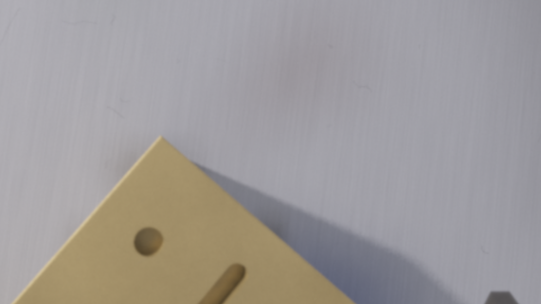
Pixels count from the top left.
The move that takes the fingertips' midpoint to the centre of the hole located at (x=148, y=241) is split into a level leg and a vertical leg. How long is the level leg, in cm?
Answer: 2.1 centimeters
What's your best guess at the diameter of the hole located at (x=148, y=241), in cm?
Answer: 0.7 centimeters
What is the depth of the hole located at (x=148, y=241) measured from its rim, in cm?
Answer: 0.6 centimeters
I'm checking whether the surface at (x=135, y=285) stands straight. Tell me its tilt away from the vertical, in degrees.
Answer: 90°
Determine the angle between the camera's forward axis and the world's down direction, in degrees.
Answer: 12°
